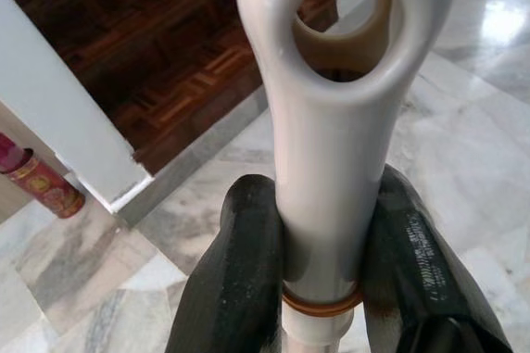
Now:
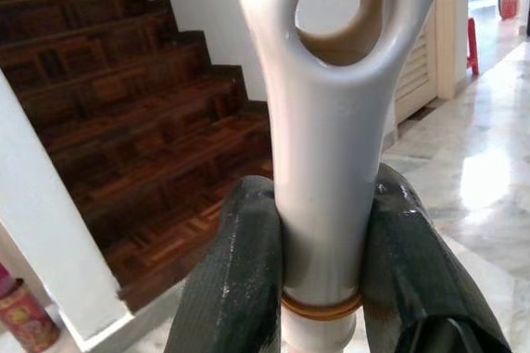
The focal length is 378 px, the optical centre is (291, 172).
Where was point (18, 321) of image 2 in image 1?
[40, 189]
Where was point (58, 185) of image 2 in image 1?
[38, 40]
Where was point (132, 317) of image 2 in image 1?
[152, 179]
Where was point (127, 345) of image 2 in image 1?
[153, 204]
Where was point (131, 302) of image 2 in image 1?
[148, 164]
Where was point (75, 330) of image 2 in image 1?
[99, 194]
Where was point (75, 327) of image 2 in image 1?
[98, 192]
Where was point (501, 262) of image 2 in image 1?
out of view
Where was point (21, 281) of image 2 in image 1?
[31, 151]
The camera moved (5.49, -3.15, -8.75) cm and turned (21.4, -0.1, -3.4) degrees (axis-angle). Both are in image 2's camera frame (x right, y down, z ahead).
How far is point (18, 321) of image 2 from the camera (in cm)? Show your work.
Same point in image 1: (40, 189)
Lens distortion: small
With the camera's turn undone = (40, 189) rotated by (-21.4, 0.1, 3.4) degrees = (15, 323)
Parallax in x = 15 - 18 = -3 px, too small to triangulate
Depth by eye ~ 108.5 cm
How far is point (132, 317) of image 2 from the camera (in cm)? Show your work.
Same point in image 1: (152, 179)
Lens distortion: small
With the camera's turn undone = (152, 179) rotated by (-21.4, 0.1, 3.4) degrees = (137, 319)
Parallax in x = 137 - 132 = 5 px, too small to triangulate
Depth by eye ~ 107.8 cm
